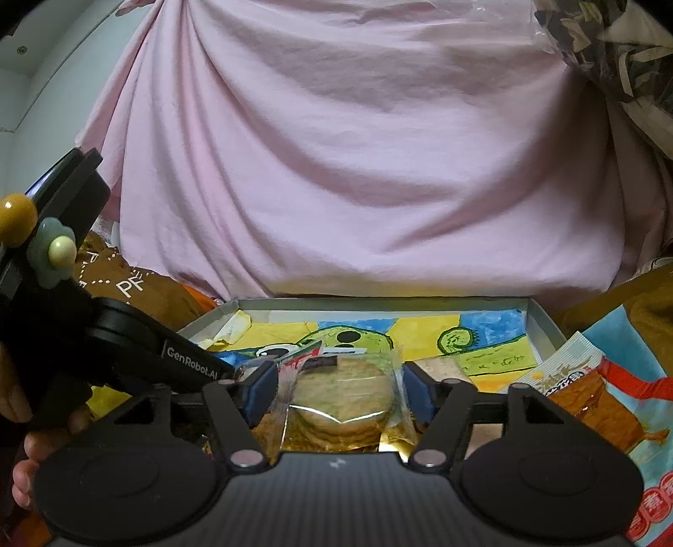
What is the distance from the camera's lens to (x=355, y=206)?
0.342m

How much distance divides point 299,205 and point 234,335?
17.2 centimetres

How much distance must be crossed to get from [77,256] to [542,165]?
0.592 m

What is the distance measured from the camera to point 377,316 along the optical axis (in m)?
0.333

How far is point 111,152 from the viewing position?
450mm

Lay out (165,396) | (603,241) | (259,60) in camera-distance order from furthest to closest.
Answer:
1. (259,60)
2. (603,241)
3. (165,396)

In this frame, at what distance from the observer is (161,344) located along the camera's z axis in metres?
0.126

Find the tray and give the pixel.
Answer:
[543, 324]

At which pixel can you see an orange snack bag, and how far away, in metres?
[589, 400], 0.104 metres

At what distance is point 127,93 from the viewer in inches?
17.56

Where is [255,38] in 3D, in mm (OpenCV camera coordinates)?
(-136, -407, 364)

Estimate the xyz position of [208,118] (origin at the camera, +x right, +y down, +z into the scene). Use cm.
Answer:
(-20.5, -27.3, 40.3)

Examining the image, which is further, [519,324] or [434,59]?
[434,59]

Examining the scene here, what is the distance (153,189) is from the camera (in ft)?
1.376

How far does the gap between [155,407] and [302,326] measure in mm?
284

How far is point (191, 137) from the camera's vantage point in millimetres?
394

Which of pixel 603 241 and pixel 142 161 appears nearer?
pixel 603 241

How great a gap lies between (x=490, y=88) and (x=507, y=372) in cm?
34.5

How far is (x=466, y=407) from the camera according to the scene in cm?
7.5
